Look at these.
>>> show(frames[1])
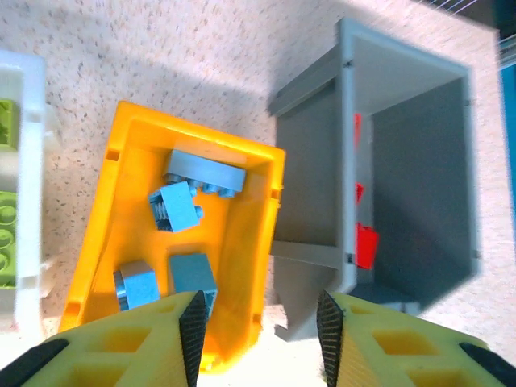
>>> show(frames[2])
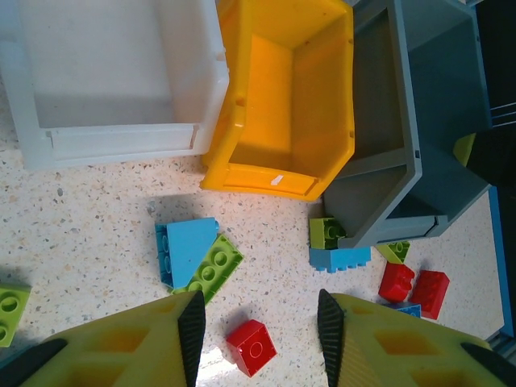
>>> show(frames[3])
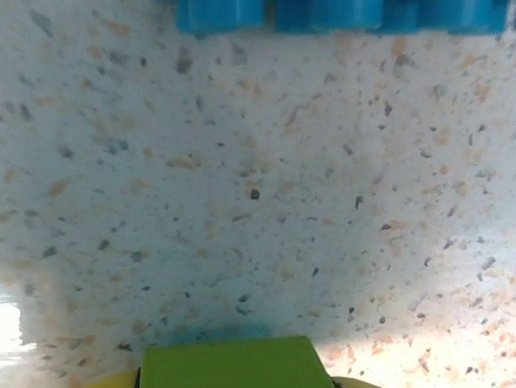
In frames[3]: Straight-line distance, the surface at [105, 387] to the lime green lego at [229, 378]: two centimetres.
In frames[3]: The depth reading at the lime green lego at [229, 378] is eight centimetres.
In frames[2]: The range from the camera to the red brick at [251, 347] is twenty-six centimetres.
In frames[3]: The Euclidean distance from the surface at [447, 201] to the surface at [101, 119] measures seven centimetres.
